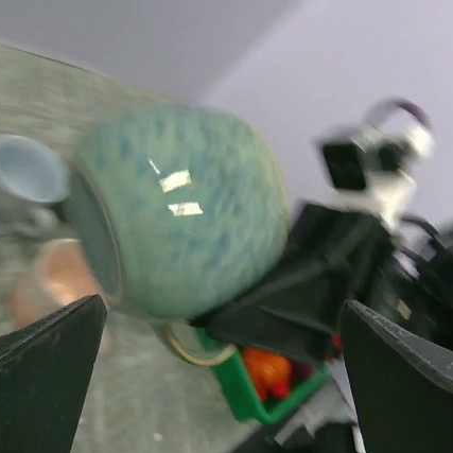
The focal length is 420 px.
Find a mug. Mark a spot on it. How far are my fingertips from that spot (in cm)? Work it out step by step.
Where the fingertips would meet: at (220, 306), depth ≈ 14.9 cm
Mug: at (28, 172), depth ≈ 47.3 cm
Ahead = object depth − fingertip depth = 47.3 − 14.9 = 32.4 cm
Right of the fingertips ≈ -23.4 cm
Down from the fingertips ≈ -11.5 cm
Distance = √(ahead² + right² + down²) = √(32.4² + (-23.4)² + (-11.5)²) = 41.6 cm
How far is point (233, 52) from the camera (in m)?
0.901
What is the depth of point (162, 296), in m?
0.181
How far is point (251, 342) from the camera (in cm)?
23.9
